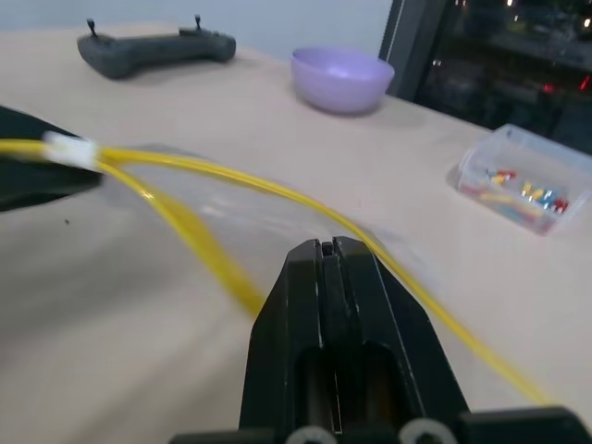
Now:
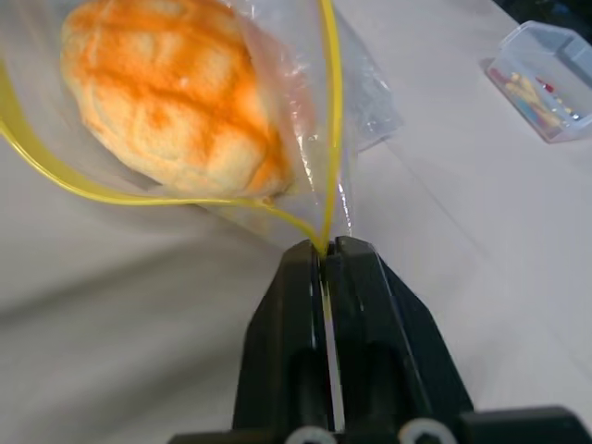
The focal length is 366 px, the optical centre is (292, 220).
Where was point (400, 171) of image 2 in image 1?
hidden
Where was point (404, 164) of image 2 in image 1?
hidden
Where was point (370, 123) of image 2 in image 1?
hidden
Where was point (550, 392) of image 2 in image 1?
out of view
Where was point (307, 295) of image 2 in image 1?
on the gripper
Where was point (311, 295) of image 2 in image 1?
on the gripper
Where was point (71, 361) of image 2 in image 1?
out of view
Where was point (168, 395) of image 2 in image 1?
out of view
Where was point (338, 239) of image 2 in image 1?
on the gripper
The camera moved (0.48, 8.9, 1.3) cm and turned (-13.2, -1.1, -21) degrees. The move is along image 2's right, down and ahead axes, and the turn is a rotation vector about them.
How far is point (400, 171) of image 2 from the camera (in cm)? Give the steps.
Match in image 1: hidden, so can't triangulate
Depth ≈ 20.6 cm
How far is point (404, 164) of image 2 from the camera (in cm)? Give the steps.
Match in image 1: hidden, so can't triangulate
Depth ≈ 21.0 cm
